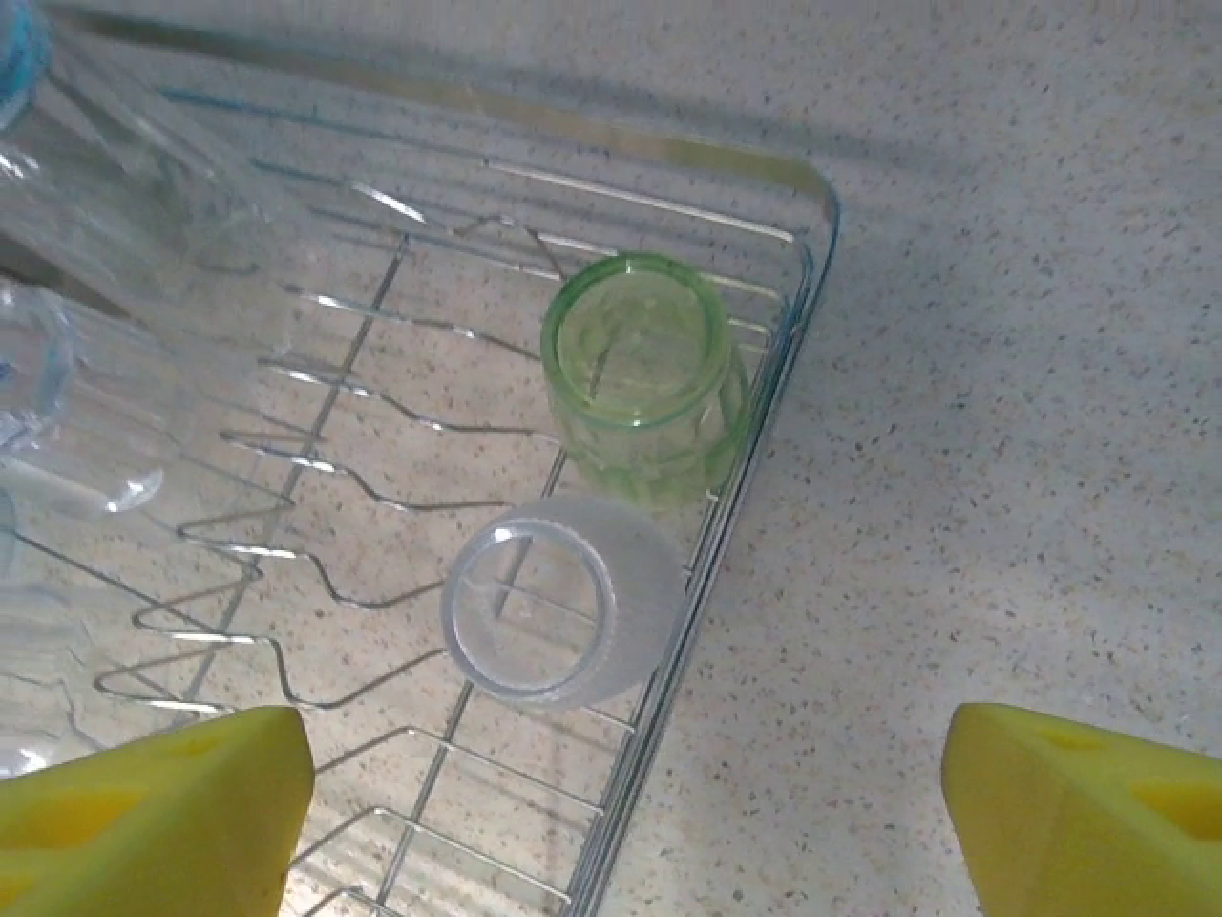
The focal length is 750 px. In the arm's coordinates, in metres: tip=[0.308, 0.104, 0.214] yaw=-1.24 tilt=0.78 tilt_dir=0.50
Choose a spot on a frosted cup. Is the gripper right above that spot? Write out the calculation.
Frosted cup: at (556, 600)
Spot straight below the gripper: (715, 718)
Error right in the picture ~ -0.063 m
Error up in the picture ~ 0.046 m
Picture right, in the arm's axes = (cos(yaw), sin(yaw)) = (cos(-1.24), sin(-1.24)) = (0.325, -0.946)
Picture up, in the arm's axes = (-sin(yaw), cos(yaw)) = (0.946, 0.325)
Move = error right * picture right + error up * picture up = -0.063 * (0.325, -0.946) + 0.046 * (0.946, 0.325) = (0.023, 0.075) m
New position = tip + move = (0.308, 0.104) + (0.023, 0.075) = (0.331, 0.179) m
Length of the move = sqrt(0.023**2 + 0.075**2) = 0.078 m
Lined up (within 0.02 m)? 0.078 >= 0.02, so no
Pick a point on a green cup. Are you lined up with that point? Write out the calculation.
Green cup: at (640, 373)
Spot straight below the gripper: (715, 718)
Error right in the picture ~ -0.011 m
Error up in the picture ~ 0.096 m
Picture right, in the arm's axes = (cos(yaw), sin(yaw)) = (cos(-1.24), sin(-1.24)) = (0.325, -0.946)
Picture up, in the arm's axes = (-sin(yaw), cos(yaw)) = (0.946, 0.325)
Move = error right * picture right + error up * picture up = -0.011 * (0.325, -0.946) + 0.096 * (0.946, 0.325) = (0.087, 0.042) m
New position = tip + move = (0.308, 0.104) + (0.087, 0.042) = (0.395, 0.146) m
Length of the move = sqrt(0.087**2 + 0.042**2) = 0.097 m
Lined up (within 0.02 m)? 0.097 >= 0.02, so no
